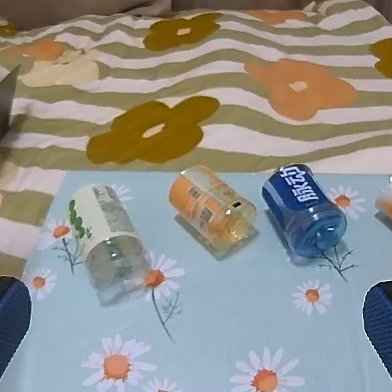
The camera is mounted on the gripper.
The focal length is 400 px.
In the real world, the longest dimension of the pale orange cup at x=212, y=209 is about 10.3 cm.
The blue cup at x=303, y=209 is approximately 6.0 cm in width.
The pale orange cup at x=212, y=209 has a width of 6.4 cm.
